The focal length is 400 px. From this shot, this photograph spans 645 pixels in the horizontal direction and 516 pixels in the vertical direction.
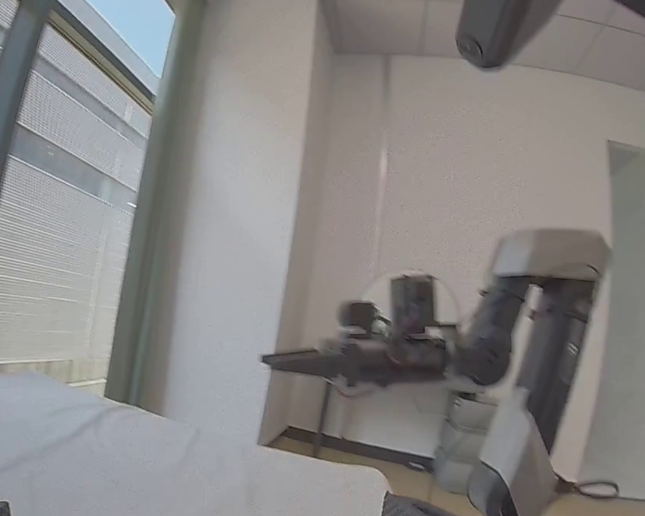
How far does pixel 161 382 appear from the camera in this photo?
79.79 inches

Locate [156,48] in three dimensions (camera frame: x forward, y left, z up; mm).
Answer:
(2371, 1006, 1431)

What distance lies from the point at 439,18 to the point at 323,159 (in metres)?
1.316

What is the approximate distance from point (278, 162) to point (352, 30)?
1437 mm

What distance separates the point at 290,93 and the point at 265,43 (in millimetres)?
410

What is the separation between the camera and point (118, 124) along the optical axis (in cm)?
204.2

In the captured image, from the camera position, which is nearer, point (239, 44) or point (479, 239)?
point (239, 44)

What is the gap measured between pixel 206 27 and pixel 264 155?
106.2 centimetres

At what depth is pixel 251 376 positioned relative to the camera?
6.745 ft

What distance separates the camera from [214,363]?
6.753 feet

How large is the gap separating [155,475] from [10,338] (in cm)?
108.2

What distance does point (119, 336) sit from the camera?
187.3 centimetres

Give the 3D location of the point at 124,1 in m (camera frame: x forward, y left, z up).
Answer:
(2.005, 1.062, 1.594)

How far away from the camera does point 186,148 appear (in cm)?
225.8

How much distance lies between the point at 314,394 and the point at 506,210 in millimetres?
1854

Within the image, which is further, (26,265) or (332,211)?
(332,211)

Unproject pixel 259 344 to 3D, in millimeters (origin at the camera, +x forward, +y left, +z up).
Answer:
(2076, 321, -455)

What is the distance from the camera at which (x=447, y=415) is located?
2516 mm

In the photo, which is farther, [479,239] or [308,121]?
[479,239]

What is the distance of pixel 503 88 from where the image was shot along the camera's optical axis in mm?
3043

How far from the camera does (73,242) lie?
1706 millimetres

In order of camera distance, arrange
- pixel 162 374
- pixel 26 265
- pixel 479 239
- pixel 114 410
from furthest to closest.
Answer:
pixel 479 239 → pixel 162 374 → pixel 26 265 → pixel 114 410

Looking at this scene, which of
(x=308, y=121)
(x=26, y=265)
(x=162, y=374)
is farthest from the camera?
(x=308, y=121)
